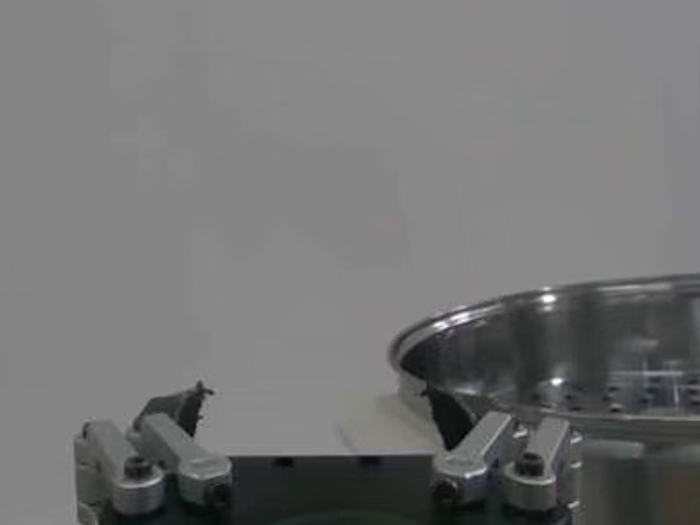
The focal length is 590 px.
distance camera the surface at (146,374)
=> 60.8 cm.
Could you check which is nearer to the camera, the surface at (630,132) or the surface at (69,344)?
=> Going with the surface at (69,344).
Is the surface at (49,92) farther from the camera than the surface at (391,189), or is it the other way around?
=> The surface at (391,189).
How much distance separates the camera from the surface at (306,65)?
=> Roughly 61.5 cm.
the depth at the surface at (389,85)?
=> 63.9 cm from the camera.
